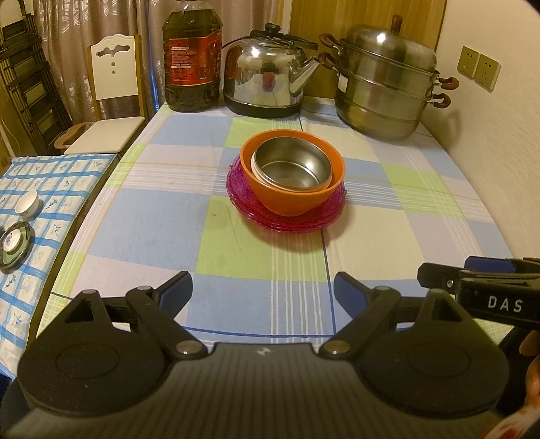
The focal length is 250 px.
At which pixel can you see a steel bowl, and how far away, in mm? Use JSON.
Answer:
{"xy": [293, 165], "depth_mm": 404}

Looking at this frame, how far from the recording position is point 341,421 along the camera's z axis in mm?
36

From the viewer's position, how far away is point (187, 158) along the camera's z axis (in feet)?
1.568

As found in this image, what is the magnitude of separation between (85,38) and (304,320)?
2.059 m

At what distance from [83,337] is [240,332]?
0.771 feet

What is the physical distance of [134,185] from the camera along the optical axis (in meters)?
0.414

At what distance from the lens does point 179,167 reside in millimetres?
456

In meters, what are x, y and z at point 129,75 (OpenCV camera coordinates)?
(-0.781, -0.804, 1.151)

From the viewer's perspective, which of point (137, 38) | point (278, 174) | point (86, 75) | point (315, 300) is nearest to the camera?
point (315, 300)

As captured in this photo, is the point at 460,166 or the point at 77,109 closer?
the point at 460,166

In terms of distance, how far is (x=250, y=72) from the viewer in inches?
21.65

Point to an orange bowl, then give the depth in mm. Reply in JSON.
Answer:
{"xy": [293, 199], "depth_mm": 312}

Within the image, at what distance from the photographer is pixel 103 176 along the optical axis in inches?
34.16

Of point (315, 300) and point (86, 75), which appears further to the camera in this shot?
point (86, 75)

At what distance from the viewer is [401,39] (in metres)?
0.425

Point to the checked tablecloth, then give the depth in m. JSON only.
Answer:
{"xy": [152, 230], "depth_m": 0.352}

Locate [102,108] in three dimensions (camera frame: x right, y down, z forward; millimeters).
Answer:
(-1240, -804, 1528)

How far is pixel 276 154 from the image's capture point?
39.7cm

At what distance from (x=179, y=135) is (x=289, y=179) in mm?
302

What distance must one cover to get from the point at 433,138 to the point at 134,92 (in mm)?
1522
